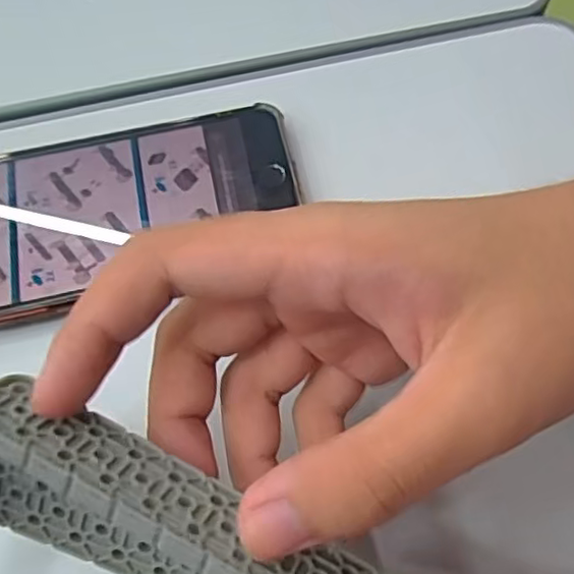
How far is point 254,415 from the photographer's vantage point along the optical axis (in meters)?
0.198

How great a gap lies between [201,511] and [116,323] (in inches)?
2.05

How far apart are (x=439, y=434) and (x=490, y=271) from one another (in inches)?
1.60

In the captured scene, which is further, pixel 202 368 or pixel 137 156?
pixel 137 156

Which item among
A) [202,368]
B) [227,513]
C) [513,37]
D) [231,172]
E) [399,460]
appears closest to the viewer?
[399,460]

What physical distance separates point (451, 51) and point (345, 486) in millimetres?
246

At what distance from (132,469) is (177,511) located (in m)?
0.017

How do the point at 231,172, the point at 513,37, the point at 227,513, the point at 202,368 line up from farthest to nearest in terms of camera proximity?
the point at 513,37 → the point at 231,172 → the point at 202,368 → the point at 227,513

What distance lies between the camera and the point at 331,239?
0.156 metres

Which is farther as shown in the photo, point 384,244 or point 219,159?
point 219,159

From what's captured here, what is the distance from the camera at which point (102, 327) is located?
166mm

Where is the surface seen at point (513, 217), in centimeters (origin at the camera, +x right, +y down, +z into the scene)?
(5.7, -1.8, 16.2)

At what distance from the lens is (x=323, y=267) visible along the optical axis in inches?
6.09

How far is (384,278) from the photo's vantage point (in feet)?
0.505

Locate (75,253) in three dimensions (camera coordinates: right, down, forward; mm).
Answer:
(-84, -13, 260)

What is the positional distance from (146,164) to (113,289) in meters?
0.124

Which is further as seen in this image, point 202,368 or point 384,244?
point 202,368

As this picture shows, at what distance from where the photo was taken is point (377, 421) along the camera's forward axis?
0.492 feet

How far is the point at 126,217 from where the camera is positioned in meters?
0.267

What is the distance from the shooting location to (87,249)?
10.24 inches

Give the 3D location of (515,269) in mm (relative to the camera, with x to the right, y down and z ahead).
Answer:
(55, -4, 153)

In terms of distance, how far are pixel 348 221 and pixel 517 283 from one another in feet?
0.141

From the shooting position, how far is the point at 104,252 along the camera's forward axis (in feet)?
0.853
